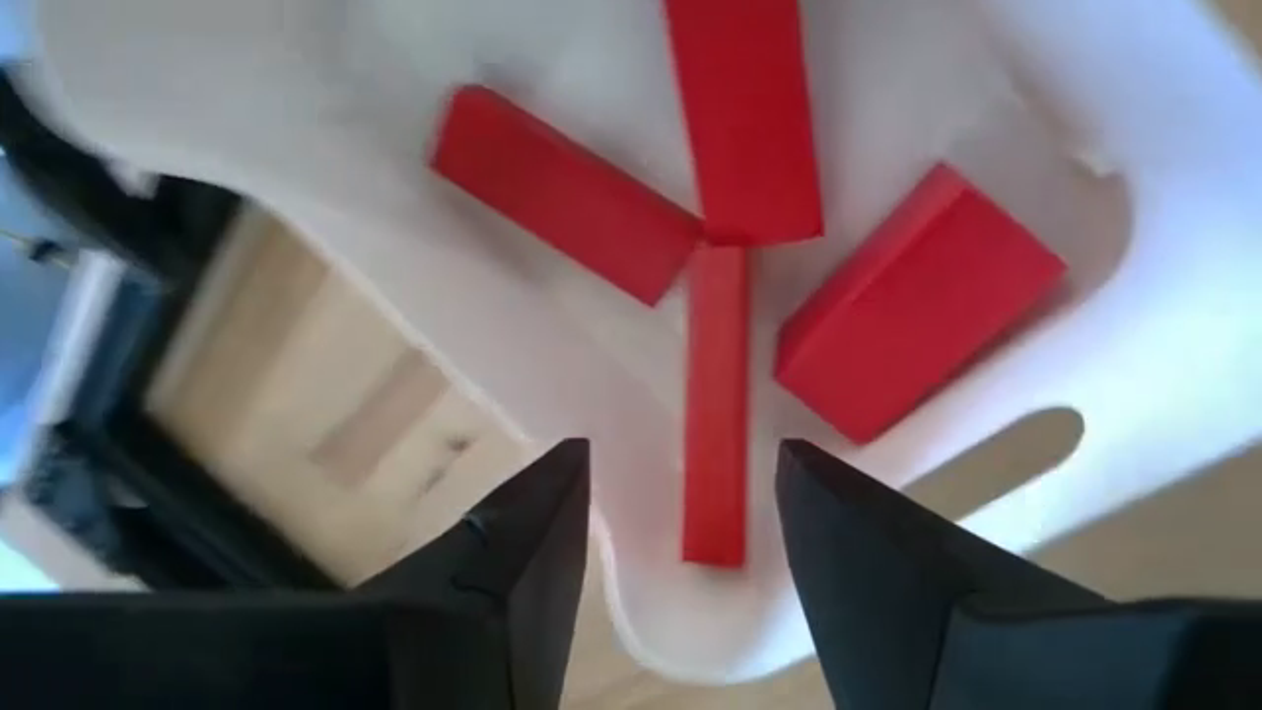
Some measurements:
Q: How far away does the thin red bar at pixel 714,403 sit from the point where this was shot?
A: About 15.0cm from the camera.
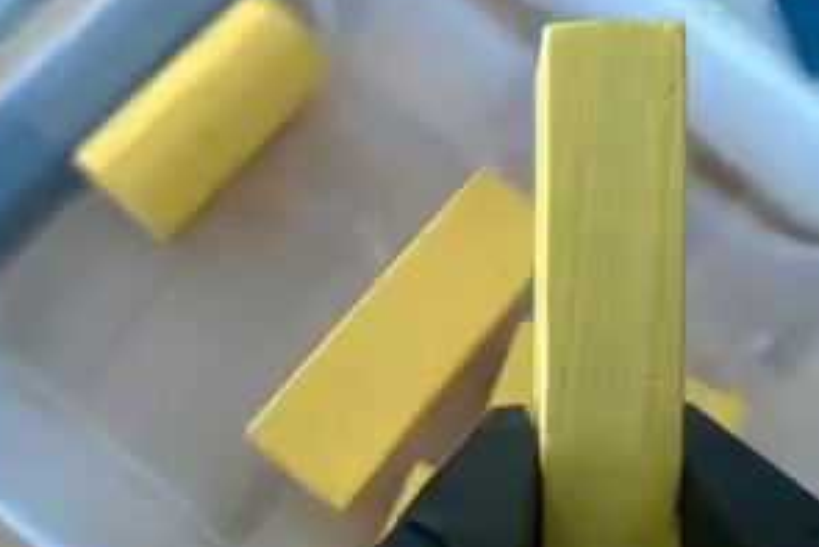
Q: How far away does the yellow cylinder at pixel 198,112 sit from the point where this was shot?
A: About 21.5cm from the camera.
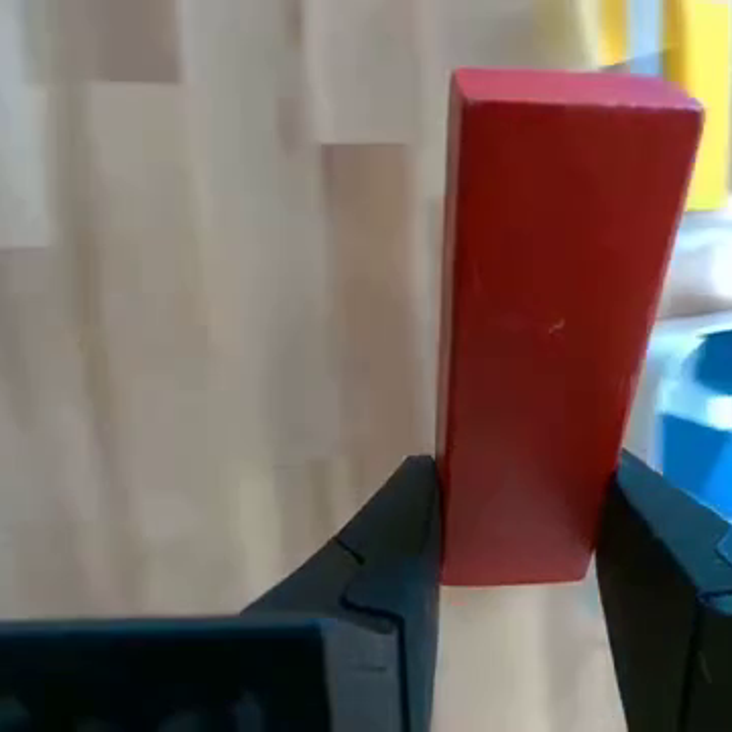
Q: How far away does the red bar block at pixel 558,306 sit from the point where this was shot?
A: About 7.9cm from the camera.
